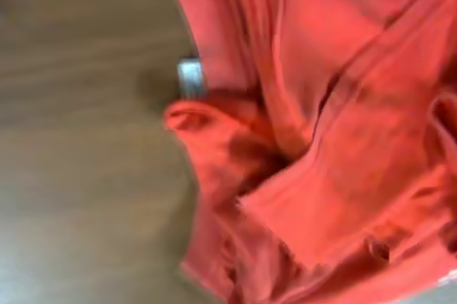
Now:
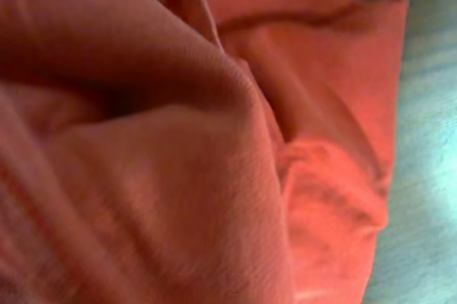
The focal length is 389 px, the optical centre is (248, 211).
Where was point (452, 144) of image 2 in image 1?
out of view
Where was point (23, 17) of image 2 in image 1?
out of view
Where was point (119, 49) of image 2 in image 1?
out of view
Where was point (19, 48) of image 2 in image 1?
out of view
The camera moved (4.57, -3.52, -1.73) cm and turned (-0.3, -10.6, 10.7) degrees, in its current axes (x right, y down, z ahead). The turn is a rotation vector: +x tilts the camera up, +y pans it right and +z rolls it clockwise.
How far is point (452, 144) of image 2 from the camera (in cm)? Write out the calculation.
Match in image 1: out of view, so can't triangulate
Depth ≈ 25.0 cm
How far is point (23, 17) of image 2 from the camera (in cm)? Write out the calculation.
Match in image 1: out of view, so can't triangulate
Depth ≈ 14.2 cm
